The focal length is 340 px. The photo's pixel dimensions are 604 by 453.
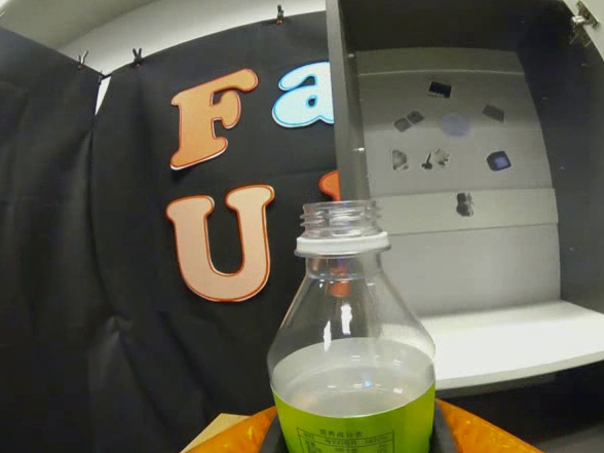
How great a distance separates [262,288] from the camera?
786mm

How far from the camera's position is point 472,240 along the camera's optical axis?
520 millimetres

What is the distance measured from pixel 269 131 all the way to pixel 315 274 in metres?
0.76

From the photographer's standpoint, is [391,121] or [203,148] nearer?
[391,121]

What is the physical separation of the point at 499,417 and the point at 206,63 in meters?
1.23

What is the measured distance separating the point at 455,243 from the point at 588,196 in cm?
25.5

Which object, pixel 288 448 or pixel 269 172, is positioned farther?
pixel 269 172

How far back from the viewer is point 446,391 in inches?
18.86

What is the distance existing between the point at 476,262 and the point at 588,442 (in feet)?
1.34

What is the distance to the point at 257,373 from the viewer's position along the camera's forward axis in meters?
0.78

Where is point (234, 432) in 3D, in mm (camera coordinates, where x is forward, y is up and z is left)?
(102, -89, 30)

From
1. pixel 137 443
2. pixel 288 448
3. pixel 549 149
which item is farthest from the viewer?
pixel 137 443

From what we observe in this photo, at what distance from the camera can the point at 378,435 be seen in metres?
0.08

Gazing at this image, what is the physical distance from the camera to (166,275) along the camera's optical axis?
0.86 metres

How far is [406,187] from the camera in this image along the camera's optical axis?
568 mm

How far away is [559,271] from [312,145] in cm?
62.4

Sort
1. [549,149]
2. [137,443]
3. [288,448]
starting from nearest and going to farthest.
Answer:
[288,448] → [549,149] → [137,443]

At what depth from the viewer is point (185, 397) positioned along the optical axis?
85.1 centimetres

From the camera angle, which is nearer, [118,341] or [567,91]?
[567,91]

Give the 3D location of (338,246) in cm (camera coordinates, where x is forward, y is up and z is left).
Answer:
(10.1, -0.7, -1.1)

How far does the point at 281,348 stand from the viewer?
0.10m

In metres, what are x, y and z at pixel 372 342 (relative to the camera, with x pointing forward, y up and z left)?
(0.094, -0.041, -0.021)

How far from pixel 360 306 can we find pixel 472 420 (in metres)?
0.07
